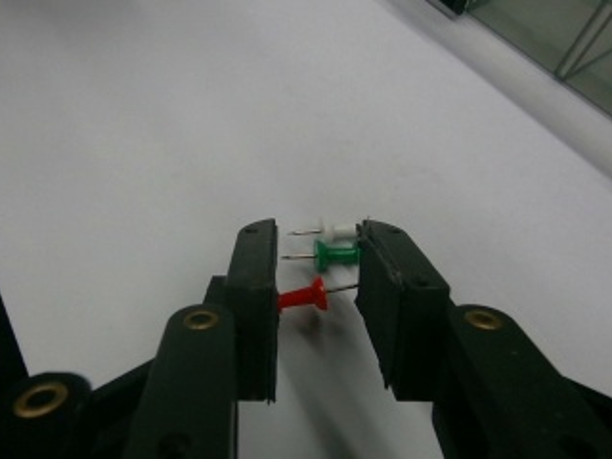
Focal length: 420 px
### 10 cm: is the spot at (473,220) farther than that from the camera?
yes

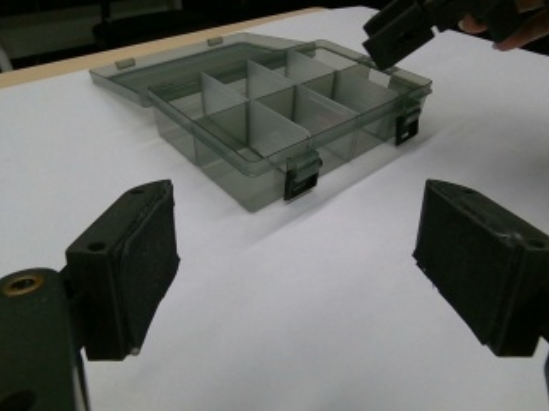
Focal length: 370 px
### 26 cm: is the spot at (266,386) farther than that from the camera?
no

